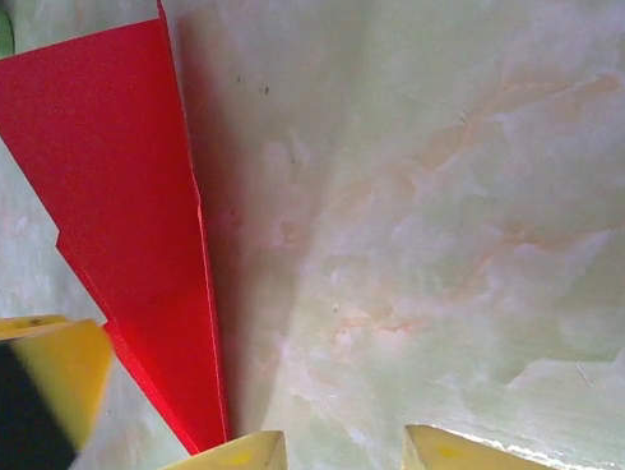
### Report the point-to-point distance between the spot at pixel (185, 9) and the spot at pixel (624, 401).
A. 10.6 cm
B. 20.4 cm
B.

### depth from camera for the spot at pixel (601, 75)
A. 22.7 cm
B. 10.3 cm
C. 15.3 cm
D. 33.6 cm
B.

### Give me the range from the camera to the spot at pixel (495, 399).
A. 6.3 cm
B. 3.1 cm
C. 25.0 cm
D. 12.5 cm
D.

